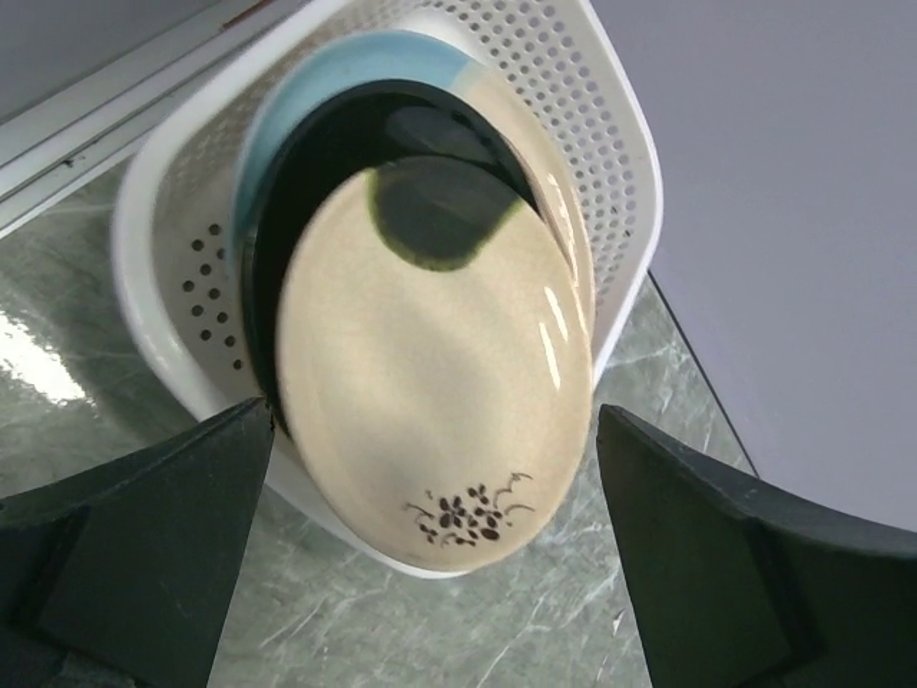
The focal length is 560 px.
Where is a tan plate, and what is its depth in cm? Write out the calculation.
Location: (434, 364)
Edges: (380, 168), (487, 562)
Span in pixels = √((487 - 380)² + (562 - 168)²) = 408 px
True span ≈ 15.2 cm
Distance = focal length · true span / span in pixels = 560 · 15.2 / 408 = 20.9 cm
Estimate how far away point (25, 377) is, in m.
0.227
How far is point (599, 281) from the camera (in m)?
0.400
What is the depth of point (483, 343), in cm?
22.5
